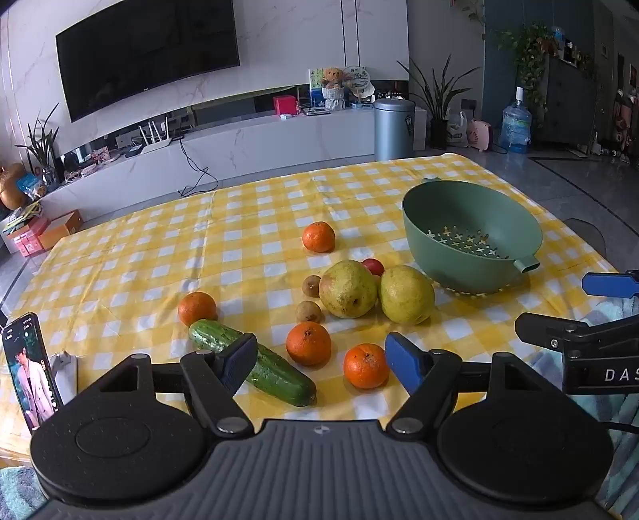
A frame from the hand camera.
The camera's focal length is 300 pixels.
Prompt: How far does the camera sit from point x=279, y=220 in m? Roughly is fine.
Response: 0.51

Prompt: Which is further off, point x=154, y=249 or point x=449, y=299?
Response: point x=154, y=249

Prompt: At which pixel can you see a lone orange, and how far away, in m?
Response: x=318, y=236, 0.41 m

